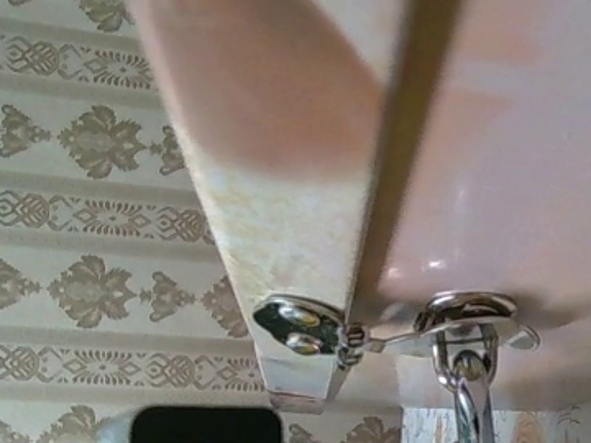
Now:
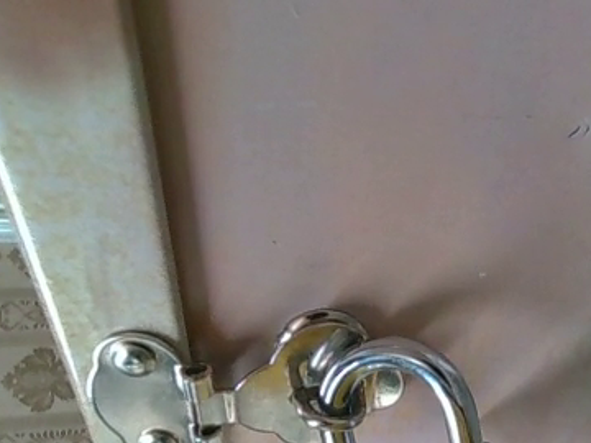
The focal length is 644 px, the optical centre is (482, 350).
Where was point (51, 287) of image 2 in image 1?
moved
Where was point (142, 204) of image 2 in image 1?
moved
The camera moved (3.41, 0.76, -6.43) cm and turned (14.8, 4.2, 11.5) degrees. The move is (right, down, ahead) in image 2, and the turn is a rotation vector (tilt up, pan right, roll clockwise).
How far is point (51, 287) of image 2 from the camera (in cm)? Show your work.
In image 1: it moved, so can't triangulate
Estimated depth: about 7.1 cm
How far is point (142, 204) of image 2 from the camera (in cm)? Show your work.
In image 1: it moved, so can't triangulate
Estimated depth: about 6.7 cm
